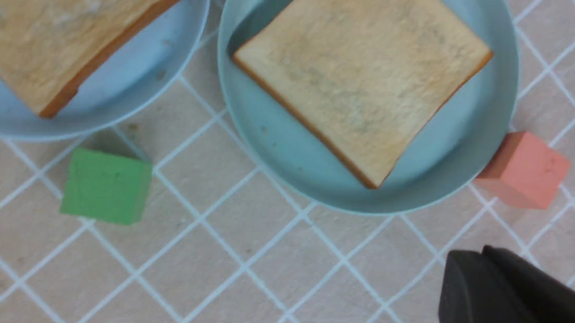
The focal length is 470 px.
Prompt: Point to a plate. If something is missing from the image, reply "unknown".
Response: (275, 147)

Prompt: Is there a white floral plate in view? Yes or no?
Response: no

